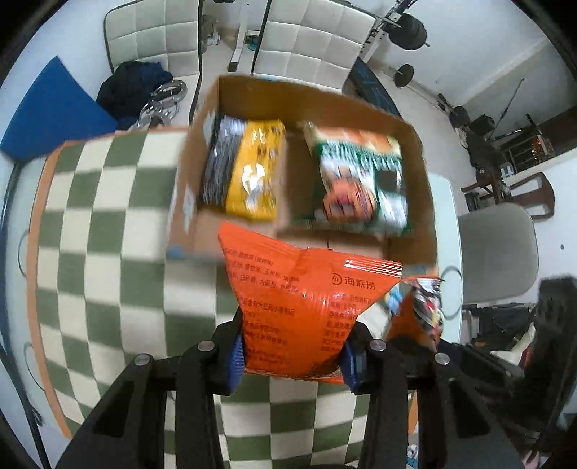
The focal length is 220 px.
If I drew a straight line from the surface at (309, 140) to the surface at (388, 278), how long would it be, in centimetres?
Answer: 26.3
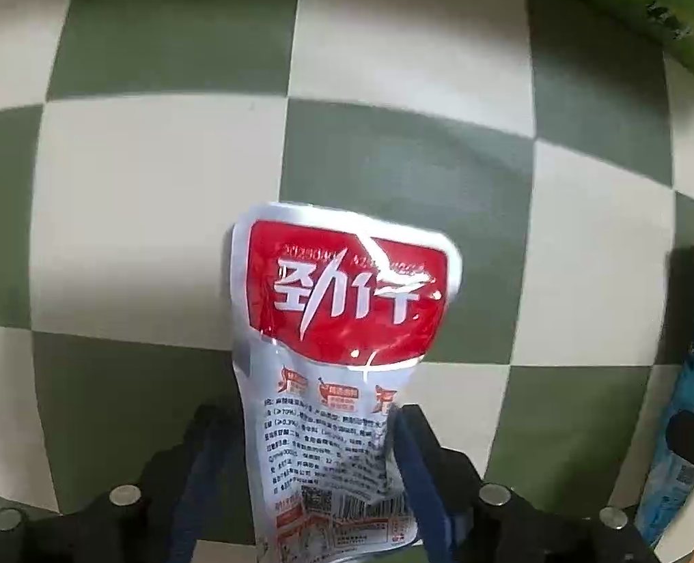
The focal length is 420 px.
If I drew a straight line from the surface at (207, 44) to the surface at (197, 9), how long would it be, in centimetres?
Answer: 1.2
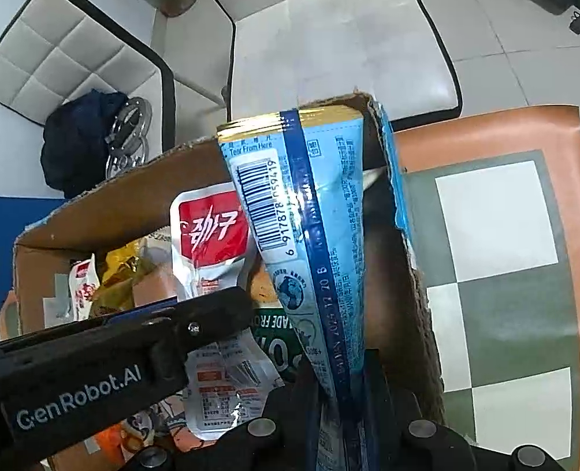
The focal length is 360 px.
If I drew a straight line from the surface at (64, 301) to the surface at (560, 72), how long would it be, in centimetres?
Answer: 125.3
